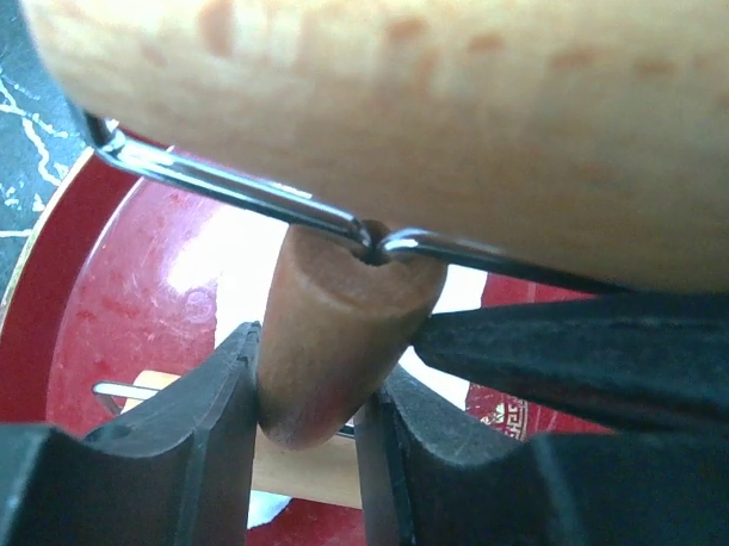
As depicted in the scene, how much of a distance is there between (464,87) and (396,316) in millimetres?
35

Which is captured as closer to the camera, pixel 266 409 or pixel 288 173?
pixel 288 173

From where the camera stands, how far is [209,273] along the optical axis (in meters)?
0.18

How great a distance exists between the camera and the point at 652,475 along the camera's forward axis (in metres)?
0.03

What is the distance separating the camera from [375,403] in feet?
0.29

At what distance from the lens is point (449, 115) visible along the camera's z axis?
3.8cm

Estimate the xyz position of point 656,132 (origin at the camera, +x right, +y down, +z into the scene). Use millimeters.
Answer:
(20, -10, 37)

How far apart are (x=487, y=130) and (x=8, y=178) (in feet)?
0.64

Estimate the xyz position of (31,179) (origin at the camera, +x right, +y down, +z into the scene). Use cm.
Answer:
(-12.1, -3.4, 17.6)

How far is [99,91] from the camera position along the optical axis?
0.04 metres

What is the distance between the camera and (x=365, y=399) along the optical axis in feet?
0.30

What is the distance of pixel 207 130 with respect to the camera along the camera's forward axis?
0.04 metres

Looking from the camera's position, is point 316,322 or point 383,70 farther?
point 316,322

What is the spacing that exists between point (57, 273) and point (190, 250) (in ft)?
0.15

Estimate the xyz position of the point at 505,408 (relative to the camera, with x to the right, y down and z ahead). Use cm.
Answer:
(5.3, 5.1, 20.0)

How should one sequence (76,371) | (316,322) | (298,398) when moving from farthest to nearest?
(76,371) > (298,398) > (316,322)

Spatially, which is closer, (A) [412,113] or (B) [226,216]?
(A) [412,113]

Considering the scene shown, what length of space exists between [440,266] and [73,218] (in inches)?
5.61

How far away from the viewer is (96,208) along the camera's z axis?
169mm

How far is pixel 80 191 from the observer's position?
16.1cm

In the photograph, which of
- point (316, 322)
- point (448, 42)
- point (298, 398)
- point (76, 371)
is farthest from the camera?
point (76, 371)

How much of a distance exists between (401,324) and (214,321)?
128 millimetres
